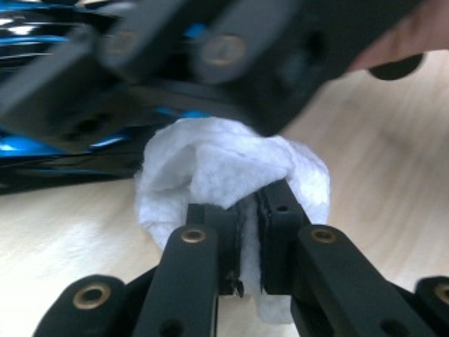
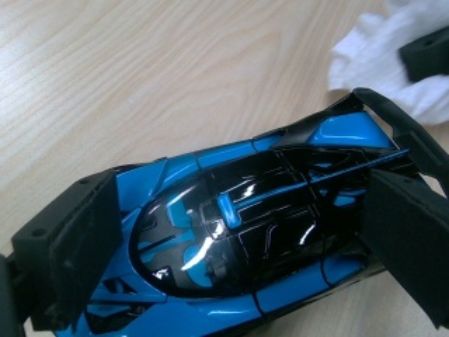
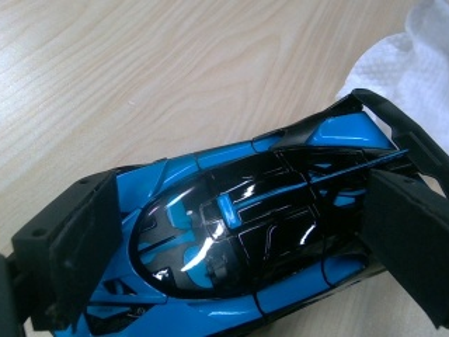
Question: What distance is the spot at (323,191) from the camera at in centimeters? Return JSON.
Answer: {"result_cm": 9.1}

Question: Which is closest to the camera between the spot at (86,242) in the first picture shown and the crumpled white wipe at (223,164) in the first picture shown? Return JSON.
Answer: {"result": "crumpled white wipe at (223,164) in the first picture shown"}

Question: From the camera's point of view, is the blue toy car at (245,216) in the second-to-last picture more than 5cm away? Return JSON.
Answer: {"result": true}

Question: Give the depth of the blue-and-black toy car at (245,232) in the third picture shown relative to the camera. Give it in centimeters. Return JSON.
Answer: {"result_cm": 8.2}

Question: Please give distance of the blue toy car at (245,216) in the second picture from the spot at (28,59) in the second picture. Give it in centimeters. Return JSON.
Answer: {"result_cm": 16.5}

